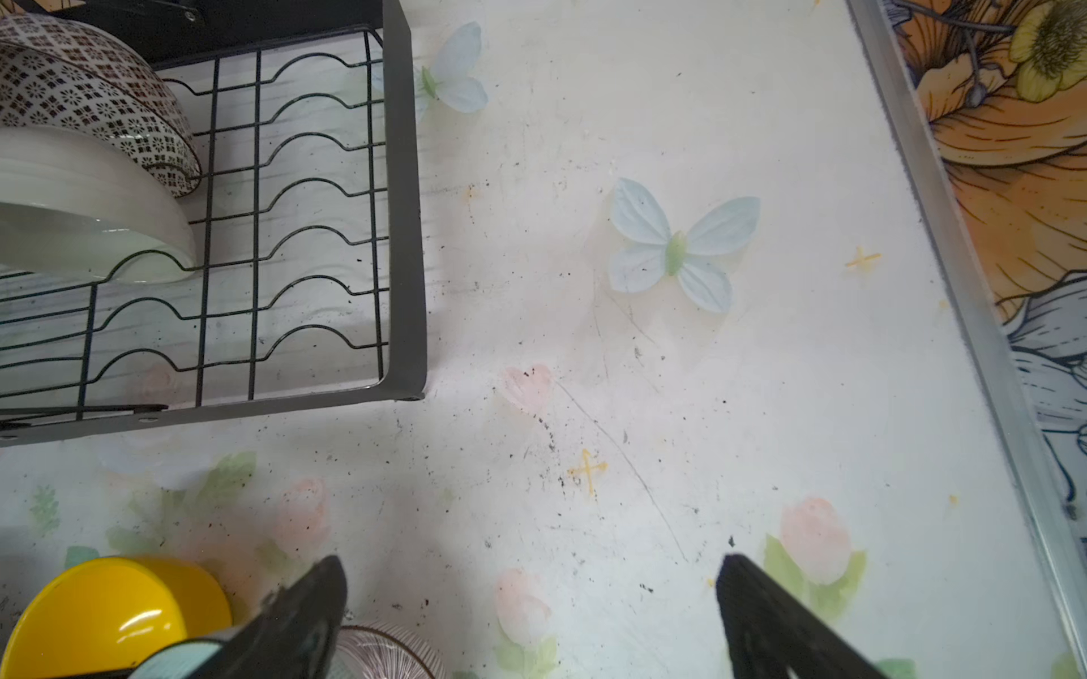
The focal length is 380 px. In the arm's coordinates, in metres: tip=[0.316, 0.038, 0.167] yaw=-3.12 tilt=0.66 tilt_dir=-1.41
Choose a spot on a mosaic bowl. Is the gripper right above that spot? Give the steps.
Mosaic bowl: at (88, 88)
Going straight down, the gripper lands at: (554, 489)
Error right in the picture ~ -0.262 m
Error up in the picture ~ 0.221 m
Picture right, in the arm's axes = (cos(yaw), sin(yaw)) = (cos(-3.12), sin(-3.12)) = (-1.000, -0.022)
Picture up, in the arm's axes = (-sin(yaw), cos(yaw)) = (0.022, -1.000)
Move = error right * picture right + error up * picture up = -0.262 * (-1.000, -0.022) + 0.221 * (0.022, -1.000) = (0.267, -0.215) m
New position = tip + move = (0.316, 0.038) + (0.267, -0.215) = (0.583, -0.177) m
Distance to move = sqrt(0.267**2 + (-0.215)**2) = 0.343 m
Lined up (within 0.02 m)? 0.343 >= 0.02, so no
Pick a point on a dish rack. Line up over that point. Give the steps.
Dish rack: at (405, 235)
Going straight down, the gripper lands at: (554, 489)
Error right in the picture ~ -0.088 m
Error up in the picture ~ 0.147 m
Picture right, in the arm's axes = (cos(yaw), sin(yaw)) = (cos(-3.12), sin(-3.12)) = (-1.000, -0.022)
Picture up, in the arm's axes = (-sin(yaw), cos(yaw)) = (0.022, -1.000)
Move = error right * picture right + error up * picture up = -0.088 * (-1.000, -0.022) + 0.147 * (0.022, -1.000) = (0.091, -0.145) m
New position = tip + move = (0.316, 0.038) + (0.091, -0.145) = (0.407, -0.107) m
Distance to move = sqrt(0.091**2 + (-0.145)**2) = 0.171 m
Lined up before the move (within 0.02 m)? 0.171 >= 0.02, so no
